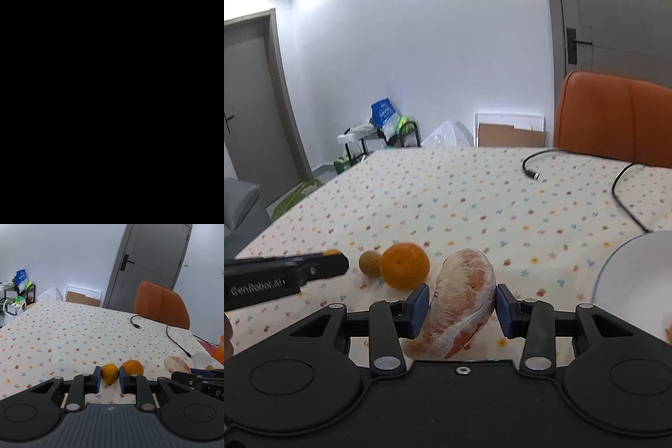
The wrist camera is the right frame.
What depth does the camera see the peeled pinkish pomelo segment @ (457, 305) at?
Answer: Along the camera's viewing axis, the peeled pinkish pomelo segment @ (457, 305) is 0.116 m out.
Depth estimate for the white bowl @ (645, 275), please.
Answer: The distance from the camera to the white bowl @ (645, 275) is 0.164 m.
Distance of the spot at (413, 80) from the lens?
Answer: From the lens, the spot at (413, 80) is about 1.661 m away.
what is distance of the spot at (533, 315) to the camera
Answer: The spot at (533, 315) appears at a camera distance of 0.082 m.
What is the depth value of the spot at (466, 239)?
Answer: The spot at (466, 239) is at a depth of 0.269 m.
